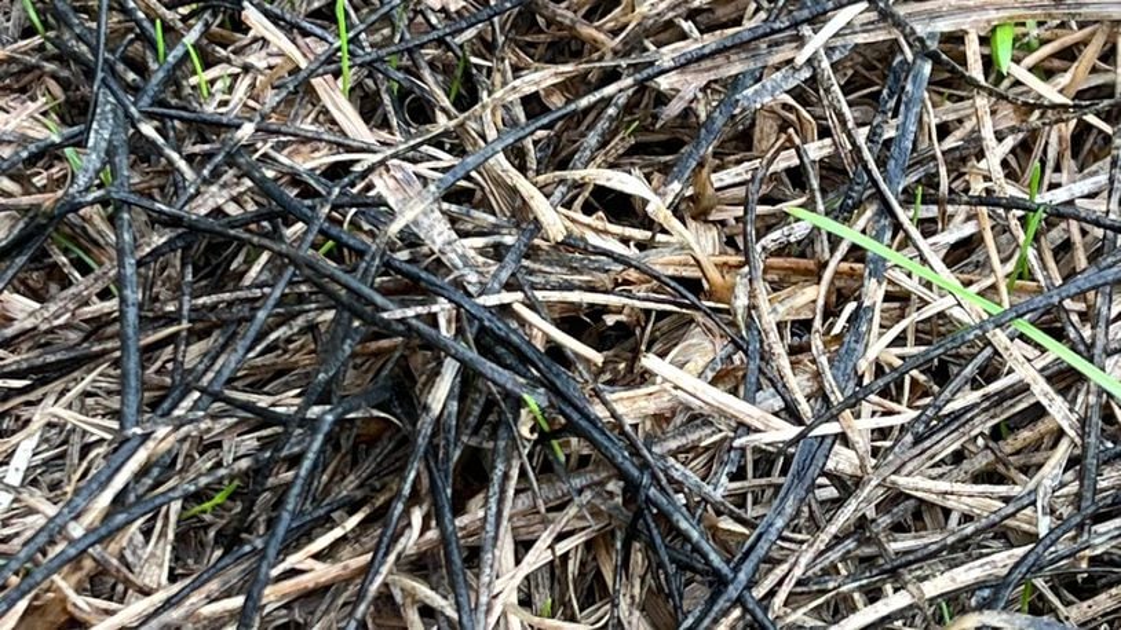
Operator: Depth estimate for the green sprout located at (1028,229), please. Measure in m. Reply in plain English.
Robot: From the look of it, the green sprout located at (1028,229) is 0.31 meters from the camera.
